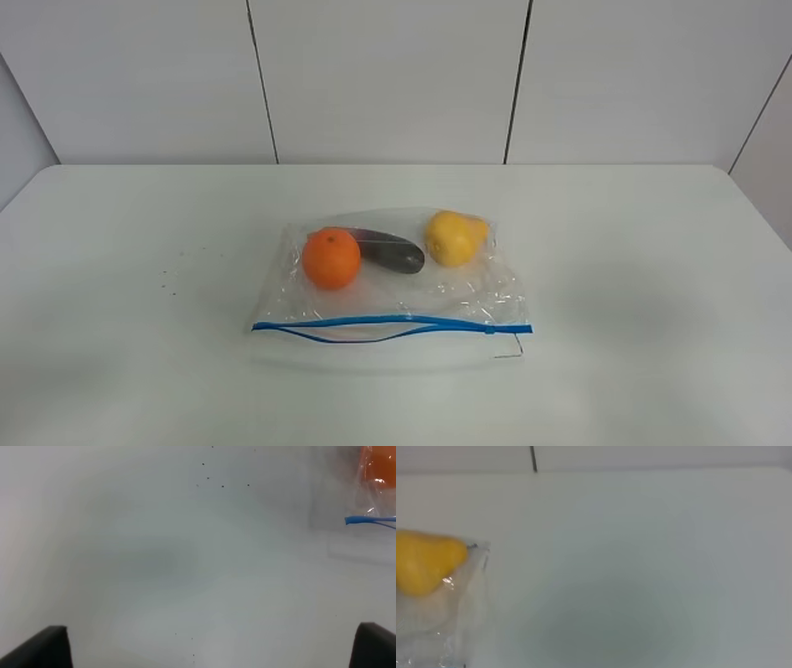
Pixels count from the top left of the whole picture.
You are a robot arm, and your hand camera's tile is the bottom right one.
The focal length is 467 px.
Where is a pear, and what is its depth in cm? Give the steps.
Location: (420, 560)
Endpoints: (417, 596), (427, 533)
Size in the image = sqrt((427 - 417)^2 + (596 - 533)^2) = 64 px
True size: about 6.8 cm
Depth = focal length * true size / size in the image = 467 * 6.8 / 64 = 49.6 cm
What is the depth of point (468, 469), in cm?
67.6
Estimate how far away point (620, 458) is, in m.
0.653
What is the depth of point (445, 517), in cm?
62.1
